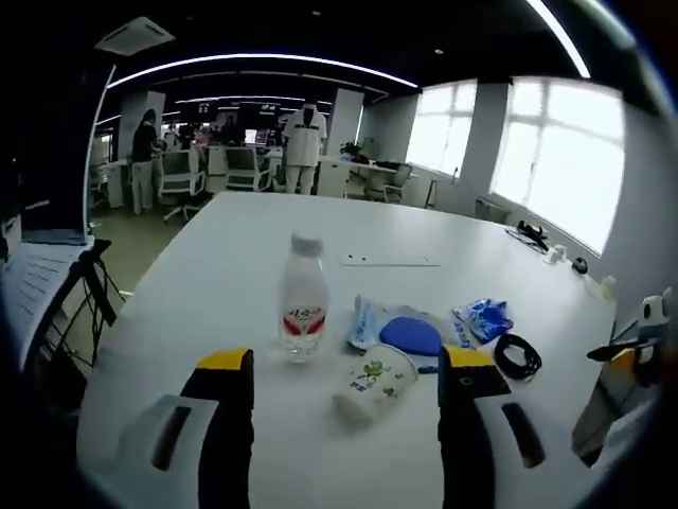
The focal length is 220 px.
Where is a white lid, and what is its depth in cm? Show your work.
Position in the image: (304, 246)
Opposite edges: (291, 241), (321, 251)
Span in pixels = √((321 - 291)² + (251 - 241)²) = 32 px
True span ≈ 2.9 cm
Depth = focal length · true span / span in pixels = 220 · 2.9 / 32 = 19.9 cm
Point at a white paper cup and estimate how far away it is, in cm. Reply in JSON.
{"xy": [377, 381], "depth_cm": 20.0}
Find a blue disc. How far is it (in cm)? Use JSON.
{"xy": [415, 336], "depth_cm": 32.6}
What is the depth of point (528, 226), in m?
1.31
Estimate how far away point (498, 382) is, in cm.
6.2
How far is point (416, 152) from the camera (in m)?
4.16
